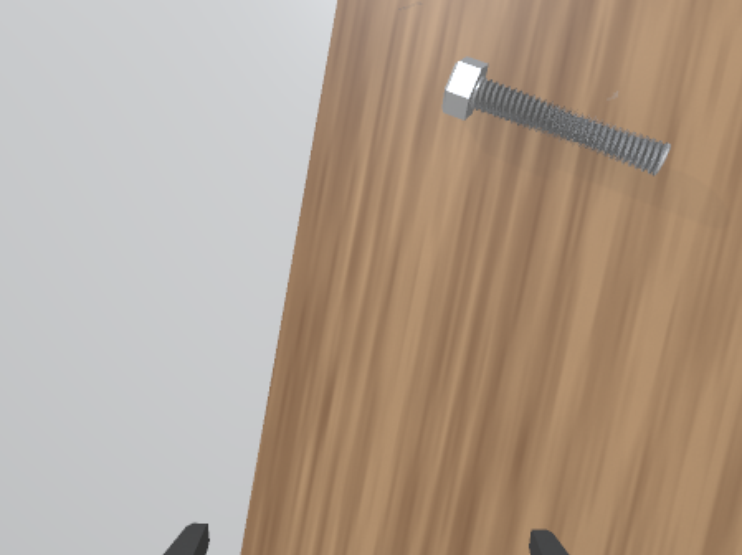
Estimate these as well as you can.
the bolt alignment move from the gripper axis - right by 46 mm, up by 75 mm
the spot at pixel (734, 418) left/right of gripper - right
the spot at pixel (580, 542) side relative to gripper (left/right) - right
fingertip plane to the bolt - 93 mm
